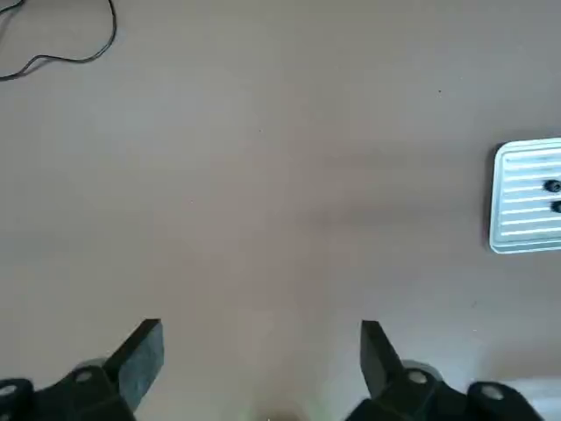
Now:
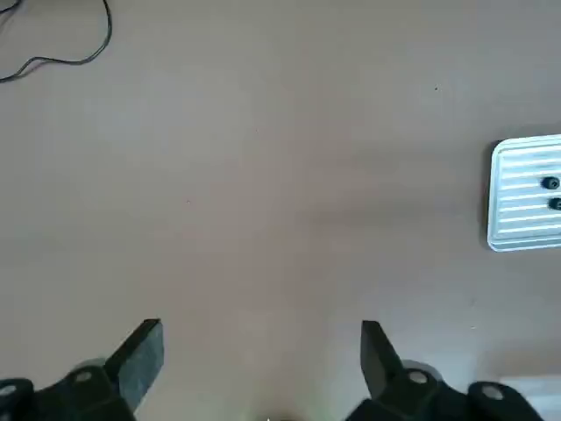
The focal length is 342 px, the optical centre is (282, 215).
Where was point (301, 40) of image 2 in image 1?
[306, 41]
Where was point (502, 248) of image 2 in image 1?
[504, 251]
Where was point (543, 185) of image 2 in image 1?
[545, 188]
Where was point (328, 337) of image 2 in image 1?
[329, 338]
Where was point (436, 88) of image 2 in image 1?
[439, 90]
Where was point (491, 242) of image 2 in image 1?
[493, 245]
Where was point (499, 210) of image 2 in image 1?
[501, 212]
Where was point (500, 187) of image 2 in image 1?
[503, 189]
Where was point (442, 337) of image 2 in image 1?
[443, 339]
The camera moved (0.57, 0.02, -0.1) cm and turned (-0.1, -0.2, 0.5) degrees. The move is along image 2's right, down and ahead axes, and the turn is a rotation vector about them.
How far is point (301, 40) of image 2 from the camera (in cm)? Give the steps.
Same point in image 1: (306, 41)
Lens distortion: small
Corrected for the turn = (306, 41) rotated by (0.1, 0.2, -0.5) degrees = (306, 40)
Shift in x = 306 - 301 = 5 px, too small to triangulate
Depth ≈ 52.8 cm
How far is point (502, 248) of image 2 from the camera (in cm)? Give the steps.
Same point in image 1: (504, 251)
Lens distortion: small
Corrected for the turn = (504, 251) rotated by (0.1, 0.2, -0.5) degrees = (506, 249)
Shift in x = 506 - 502 = 4 px, too small to triangulate
Depth ≈ 60.5 cm
